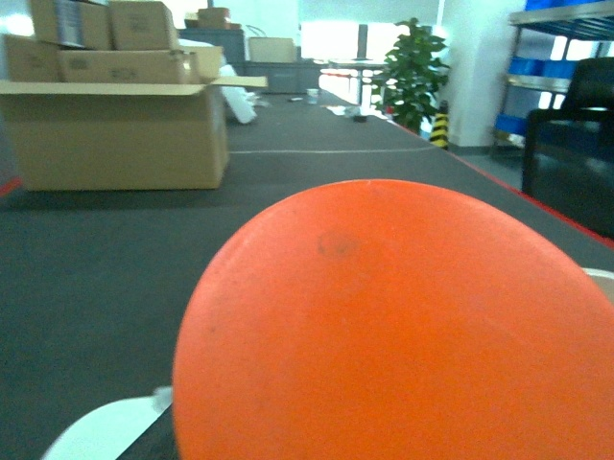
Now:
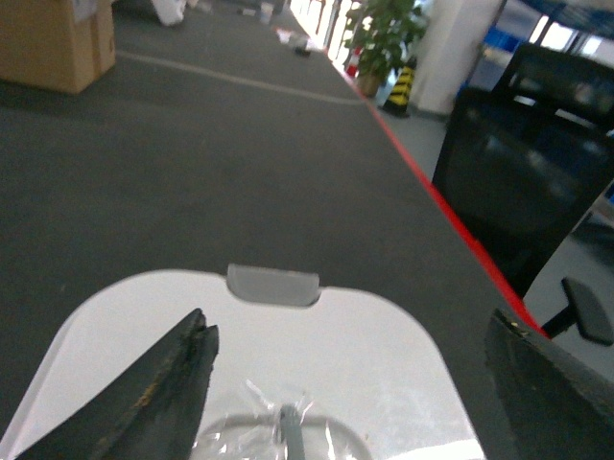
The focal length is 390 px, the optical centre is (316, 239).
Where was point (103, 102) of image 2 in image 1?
[238, 189]
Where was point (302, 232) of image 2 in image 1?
hidden
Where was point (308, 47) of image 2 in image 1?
[362, 113]
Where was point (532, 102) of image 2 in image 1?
[604, 109]
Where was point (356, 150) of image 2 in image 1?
[454, 185]
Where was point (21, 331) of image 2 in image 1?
hidden
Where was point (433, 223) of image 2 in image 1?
[558, 230]
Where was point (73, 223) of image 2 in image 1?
hidden
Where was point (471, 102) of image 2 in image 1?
[541, 122]
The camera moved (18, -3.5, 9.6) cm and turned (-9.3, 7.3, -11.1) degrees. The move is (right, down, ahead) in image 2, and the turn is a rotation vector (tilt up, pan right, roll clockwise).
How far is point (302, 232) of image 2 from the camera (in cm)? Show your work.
Same point in image 1: hidden, so can't triangulate
Depth by eye ≈ 63.5 cm
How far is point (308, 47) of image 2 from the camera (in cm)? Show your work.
Same point in image 1: (362, 113)
Lens distortion: small
Without the rotation = (362, 113) rotated by (9.3, -7.3, 11.1) degrees = (345, 48)
Shift in x = 345 - 308 = 37 px
Pixels from centre = 345 - 316 = 29 px
Depth = (focal length * move right - pixels from centre * move ahead) / shift = (390 * 18 - 29 * 9.6) / 37 = (7020 - 278.4) / 37 = 6741.6 / 37 = 182.2 cm
